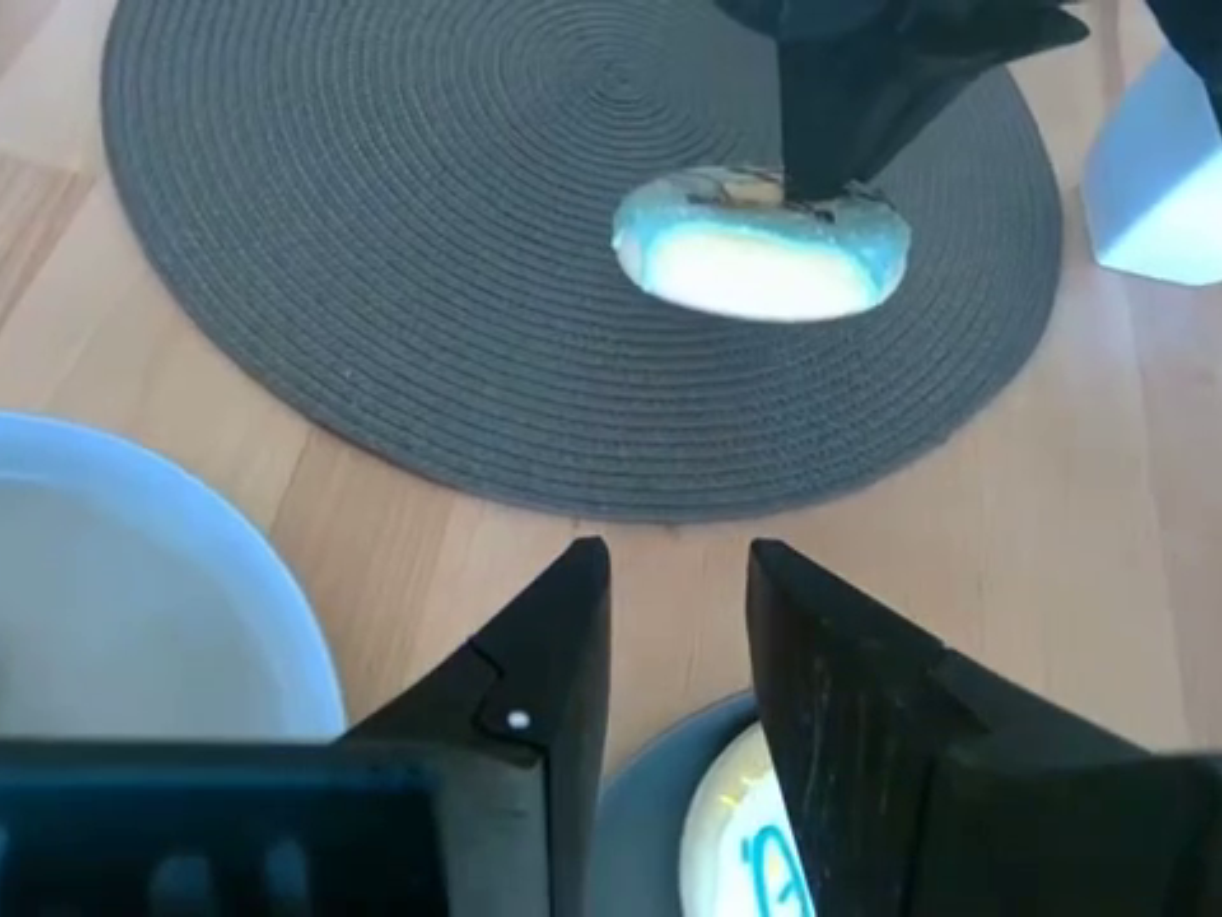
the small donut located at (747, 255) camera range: 20.4 centimeters
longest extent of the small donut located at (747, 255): 7.7 centimeters
